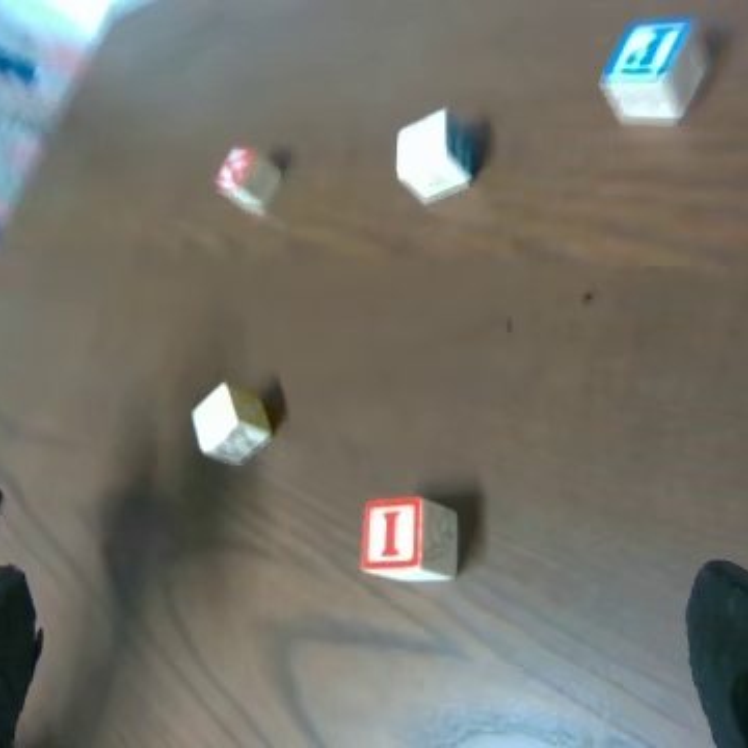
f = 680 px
For an arm entering from the left edge of the camera's view, which of the white block near (410, 526) or the red-edged block near (248, 177) is first in line?
A. the white block B. the red-edged block
Answer: B. the red-edged block
First claim: the red-edged block near (248, 177) is not nearer the camera than the white block near (410, 526). Second claim: the white block near (410, 526) is not nearer the camera than the red-edged block near (248, 177). Which is accurate, the second claim or the first claim?
A. the second claim B. the first claim
Answer: B. the first claim
Is the red-edged block near (248, 177) more or less of a hazard to an arm working on the left side of the view than to one on the right?
A. more B. less
Answer: A. more
